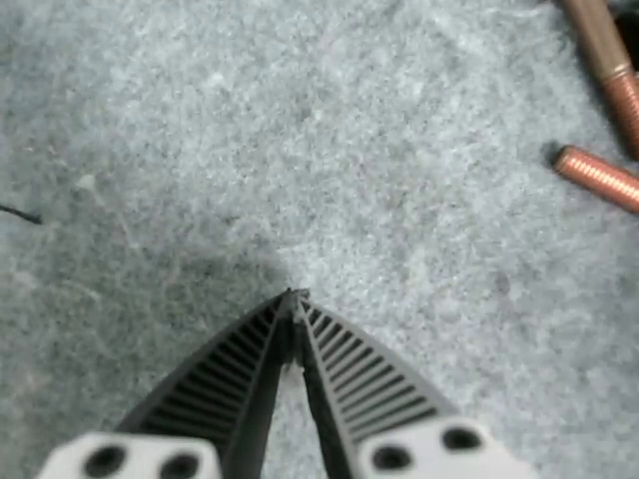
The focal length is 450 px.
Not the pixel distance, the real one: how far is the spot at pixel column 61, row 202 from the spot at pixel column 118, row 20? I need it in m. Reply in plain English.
Taking depth into account, the spot at pixel column 61, row 202 and the spot at pixel column 118, row 20 are 0.060 m apart.
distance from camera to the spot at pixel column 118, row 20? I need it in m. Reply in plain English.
From the look of it, the spot at pixel column 118, row 20 is 0.144 m from the camera.
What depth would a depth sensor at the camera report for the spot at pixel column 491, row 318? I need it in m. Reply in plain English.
Measured from the camera, the spot at pixel column 491, row 318 is 0.135 m away.
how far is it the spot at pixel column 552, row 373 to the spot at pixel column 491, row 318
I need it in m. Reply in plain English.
The vector from the spot at pixel column 552, row 373 to the spot at pixel column 491, row 318 has a length of 0.024 m.
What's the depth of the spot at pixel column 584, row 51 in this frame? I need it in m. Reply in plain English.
The estimated depth of the spot at pixel column 584, row 51 from the camera is 0.138 m.
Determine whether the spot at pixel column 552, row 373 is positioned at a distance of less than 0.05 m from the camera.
no
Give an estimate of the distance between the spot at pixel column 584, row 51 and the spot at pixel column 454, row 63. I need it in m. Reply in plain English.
The spot at pixel column 454, row 63 lies at a distance from the spot at pixel column 584, row 51 of about 0.040 m.
